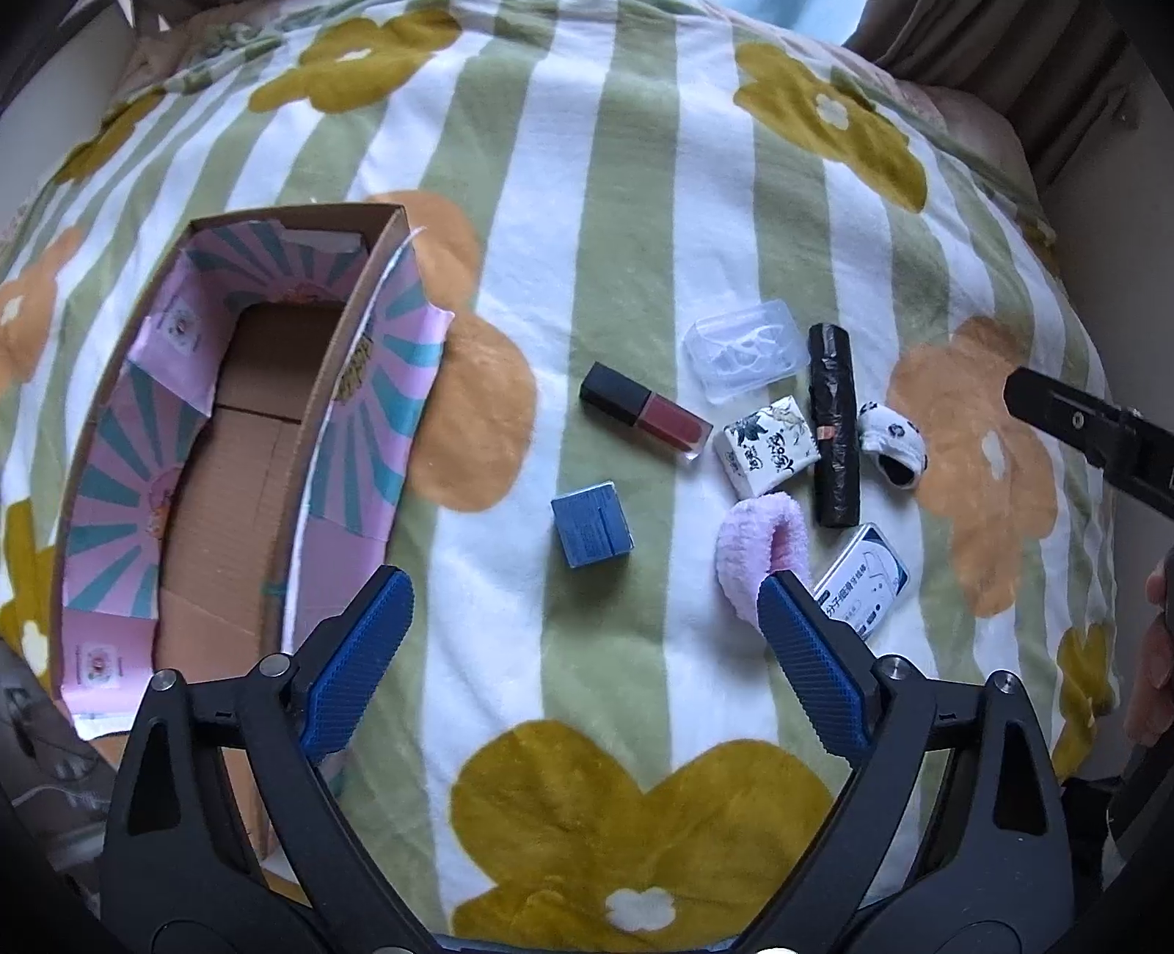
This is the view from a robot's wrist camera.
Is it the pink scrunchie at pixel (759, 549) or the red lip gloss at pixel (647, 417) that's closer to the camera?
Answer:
Between the pink scrunchie at pixel (759, 549) and the red lip gloss at pixel (647, 417), the one that comes first in depth is the pink scrunchie.
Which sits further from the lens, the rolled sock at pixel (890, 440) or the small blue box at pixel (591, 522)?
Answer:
Measured from the camera, the farther of the small blue box at pixel (591, 522) and the rolled sock at pixel (890, 440) is the rolled sock.
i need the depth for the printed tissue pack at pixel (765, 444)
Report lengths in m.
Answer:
The printed tissue pack at pixel (765, 444) has a depth from the camera of 0.280 metres.
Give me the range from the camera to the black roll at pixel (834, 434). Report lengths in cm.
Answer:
Along the camera's viewing axis, the black roll at pixel (834, 434) is 27.8 centimetres out.
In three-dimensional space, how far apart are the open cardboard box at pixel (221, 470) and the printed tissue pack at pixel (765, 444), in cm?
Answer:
Taking depth into account, the open cardboard box at pixel (221, 470) and the printed tissue pack at pixel (765, 444) are 38.5 centimetres apart.
